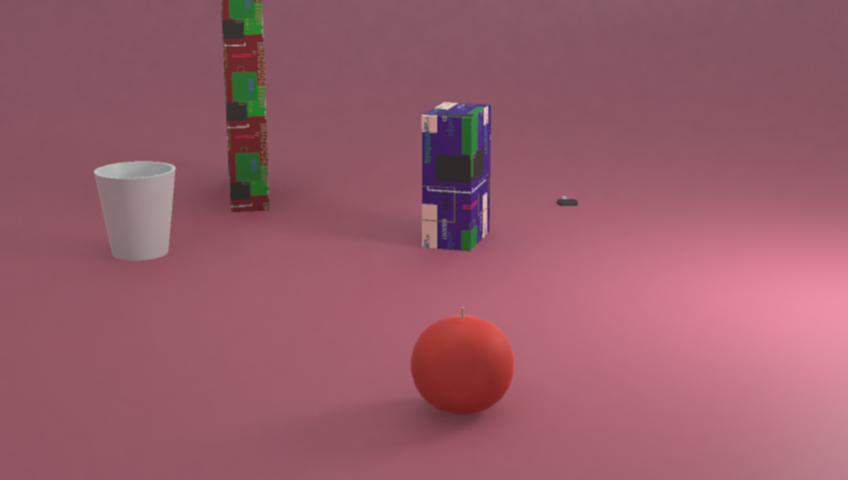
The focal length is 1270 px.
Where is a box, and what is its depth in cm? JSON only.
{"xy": [456, 175], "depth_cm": 146.7}
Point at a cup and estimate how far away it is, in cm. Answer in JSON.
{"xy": [137, 207], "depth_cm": 143.0}
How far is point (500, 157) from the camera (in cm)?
200.5
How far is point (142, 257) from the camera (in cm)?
145.4
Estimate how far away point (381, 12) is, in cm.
433.6
